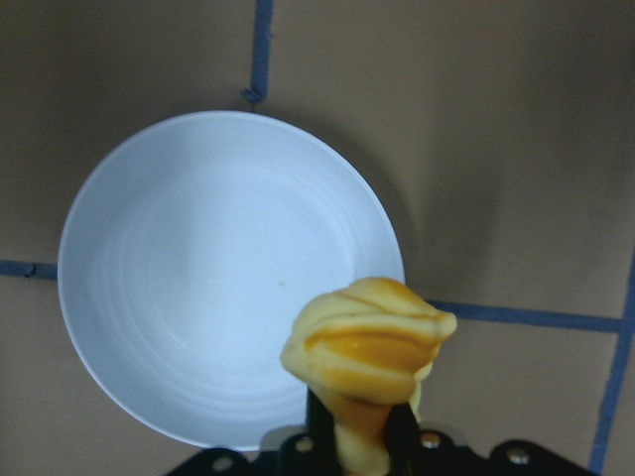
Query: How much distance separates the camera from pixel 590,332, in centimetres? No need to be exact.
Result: 29cm.
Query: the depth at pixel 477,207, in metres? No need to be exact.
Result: 0.28m.
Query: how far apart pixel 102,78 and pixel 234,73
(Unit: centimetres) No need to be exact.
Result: 8cm.
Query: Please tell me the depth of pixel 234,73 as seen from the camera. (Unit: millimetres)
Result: 269mm.
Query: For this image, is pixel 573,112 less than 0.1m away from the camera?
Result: Nope.
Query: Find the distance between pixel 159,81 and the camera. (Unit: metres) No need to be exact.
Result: 0.27m.
